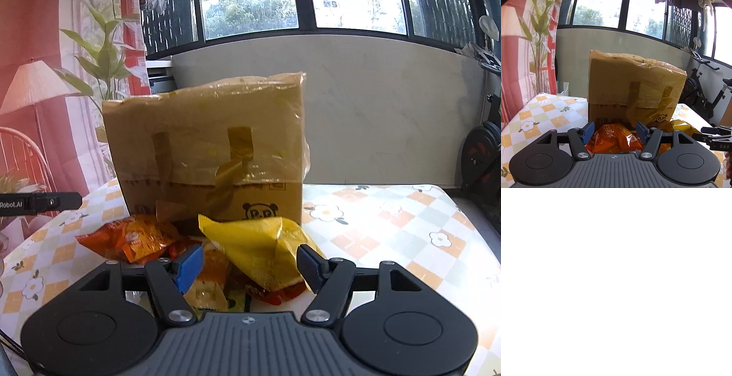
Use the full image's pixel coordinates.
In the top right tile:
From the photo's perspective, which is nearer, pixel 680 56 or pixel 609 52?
pixel 609 52

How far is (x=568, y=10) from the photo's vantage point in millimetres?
1084

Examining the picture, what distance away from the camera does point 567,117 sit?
0.358m

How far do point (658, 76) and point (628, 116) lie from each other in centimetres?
13.9

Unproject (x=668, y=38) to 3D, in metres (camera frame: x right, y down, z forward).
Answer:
(0.949, -1.061, 1.520)

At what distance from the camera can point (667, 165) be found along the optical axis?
1.85 inches

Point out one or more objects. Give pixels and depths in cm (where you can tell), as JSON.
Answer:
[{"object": "patterned curtain", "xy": [522, 58]}, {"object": "tall cardboard box", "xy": [631, 86], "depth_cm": 27.1}, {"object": "orange packet", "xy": [615, 139], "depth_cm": 22.2}, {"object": "exercise bike", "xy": [701, 94], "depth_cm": 103.1}]

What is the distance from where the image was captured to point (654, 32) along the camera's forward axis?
143.9 cm

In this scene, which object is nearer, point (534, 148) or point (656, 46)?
point (534, 148)

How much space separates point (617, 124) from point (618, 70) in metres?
0.139

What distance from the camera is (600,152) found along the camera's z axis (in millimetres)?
197

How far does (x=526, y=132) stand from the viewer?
0.242 m

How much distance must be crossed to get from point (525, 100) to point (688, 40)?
8.491 feet

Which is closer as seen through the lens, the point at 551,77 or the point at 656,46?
the point at 551,77

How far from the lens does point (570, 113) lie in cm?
38.3

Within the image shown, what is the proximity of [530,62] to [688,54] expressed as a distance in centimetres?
219.1

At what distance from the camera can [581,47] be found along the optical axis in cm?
123.0

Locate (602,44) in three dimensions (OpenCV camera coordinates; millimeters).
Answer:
(-150, -697, 1272)
